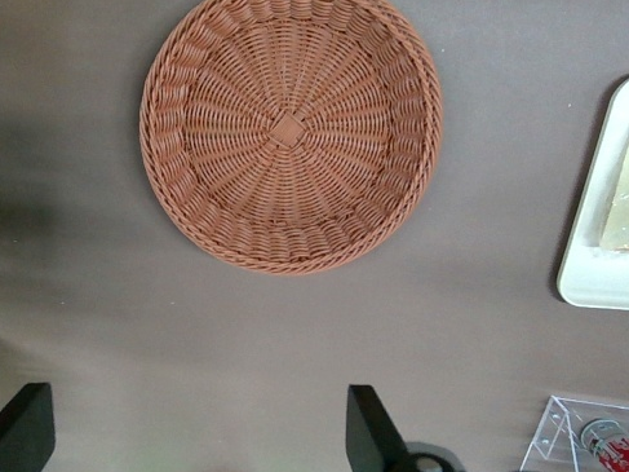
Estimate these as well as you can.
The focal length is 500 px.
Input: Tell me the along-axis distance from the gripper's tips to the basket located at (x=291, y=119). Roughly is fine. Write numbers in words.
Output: thirty-nine centimetres
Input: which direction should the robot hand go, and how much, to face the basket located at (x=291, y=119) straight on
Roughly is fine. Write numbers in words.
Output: right seven centimetres; up eleven centimetres
